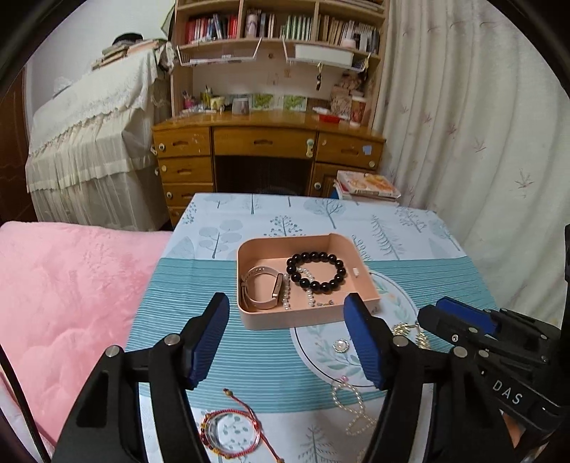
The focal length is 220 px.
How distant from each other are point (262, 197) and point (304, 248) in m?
0.204

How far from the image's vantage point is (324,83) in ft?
3.756

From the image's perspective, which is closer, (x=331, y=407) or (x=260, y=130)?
(x=331, y=407)

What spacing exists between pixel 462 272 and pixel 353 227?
0.912ft

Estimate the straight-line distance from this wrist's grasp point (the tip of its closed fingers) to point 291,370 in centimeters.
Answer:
15.1

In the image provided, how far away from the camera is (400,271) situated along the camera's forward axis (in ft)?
1.163

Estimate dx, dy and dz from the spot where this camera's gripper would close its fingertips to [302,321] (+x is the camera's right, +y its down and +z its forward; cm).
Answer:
(2.4, 6.6, 13.2)

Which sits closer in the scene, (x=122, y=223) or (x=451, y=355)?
(x=451, y=355)

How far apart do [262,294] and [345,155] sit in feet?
2.951

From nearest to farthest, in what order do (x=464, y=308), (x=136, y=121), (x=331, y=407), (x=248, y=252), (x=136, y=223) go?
1. (x=464, y=308)
2. (x=331, y=407)
3. (x=248, y=252)
4. (x=136, y=121)
5. (x=136, y=223)

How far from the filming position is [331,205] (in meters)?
0.497

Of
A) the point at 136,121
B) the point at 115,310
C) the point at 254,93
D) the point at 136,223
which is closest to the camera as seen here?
the point at 115,310

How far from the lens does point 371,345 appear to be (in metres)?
0.076

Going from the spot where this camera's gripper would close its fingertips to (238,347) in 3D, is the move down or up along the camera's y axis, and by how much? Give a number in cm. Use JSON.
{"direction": "down", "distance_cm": 9.6}

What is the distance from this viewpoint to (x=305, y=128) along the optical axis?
904 mm

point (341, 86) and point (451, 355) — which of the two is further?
point (341, 86)

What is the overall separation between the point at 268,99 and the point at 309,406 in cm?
155.6

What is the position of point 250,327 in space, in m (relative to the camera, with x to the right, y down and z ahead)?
(-0.041, 0.108, 0.258)

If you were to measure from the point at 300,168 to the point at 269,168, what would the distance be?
20.8 cm

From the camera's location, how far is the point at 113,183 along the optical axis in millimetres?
940

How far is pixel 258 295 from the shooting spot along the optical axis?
30.2 centimetres

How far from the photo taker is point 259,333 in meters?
0.261

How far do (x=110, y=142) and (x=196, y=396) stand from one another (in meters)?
1.229

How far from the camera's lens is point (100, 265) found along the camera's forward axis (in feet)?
1.476

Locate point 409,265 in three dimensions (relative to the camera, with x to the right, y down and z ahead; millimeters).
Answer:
(239, 46, 367)

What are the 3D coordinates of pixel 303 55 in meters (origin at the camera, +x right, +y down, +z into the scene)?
(0.102, -0.959, 0.821)

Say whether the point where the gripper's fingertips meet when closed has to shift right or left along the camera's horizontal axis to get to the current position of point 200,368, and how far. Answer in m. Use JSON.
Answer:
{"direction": "left", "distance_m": 0.031}
